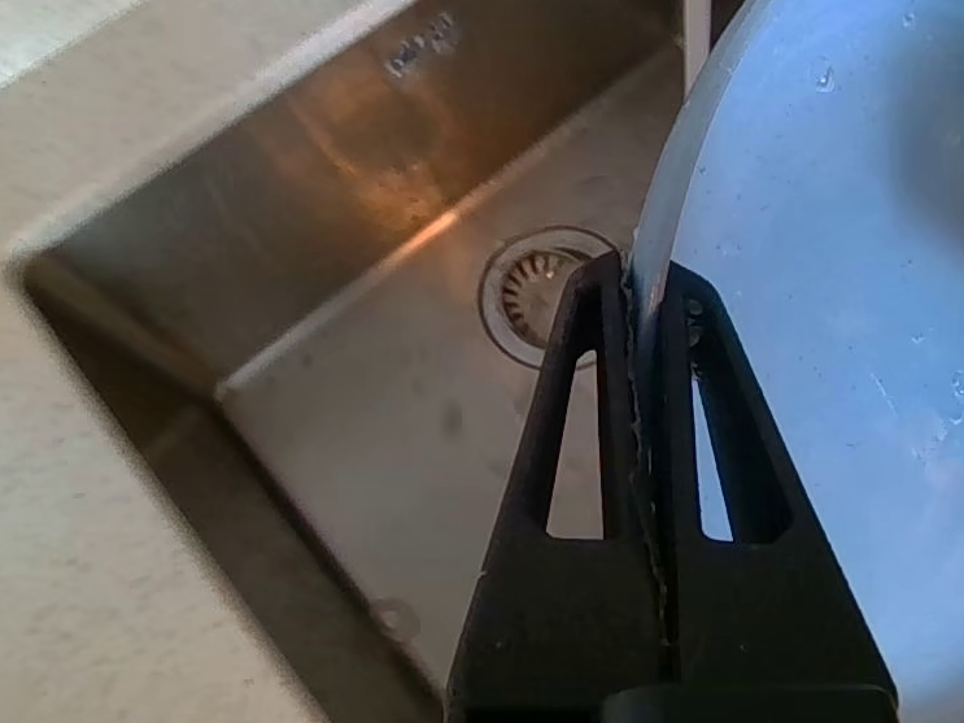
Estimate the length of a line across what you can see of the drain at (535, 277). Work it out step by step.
Actual size ≈ 10.7 cm
Edges: (495, 343), (567, 227)
Size in pixels = sqrt((567 - 495)^2 + (343 - 227)^2) = 137 px
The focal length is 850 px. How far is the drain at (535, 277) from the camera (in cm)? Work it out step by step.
Depth = focal length * actual size / size in pixels = 850 * 10.7 / 137 = 66.4 cm
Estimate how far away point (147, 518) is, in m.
0.353
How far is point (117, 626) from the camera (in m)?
0.335
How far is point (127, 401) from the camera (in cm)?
42.8
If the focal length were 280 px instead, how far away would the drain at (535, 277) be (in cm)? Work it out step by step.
Depth = focal length * actual size / size in pixels = 280 * 10.7 / 137 = 21.9 cm
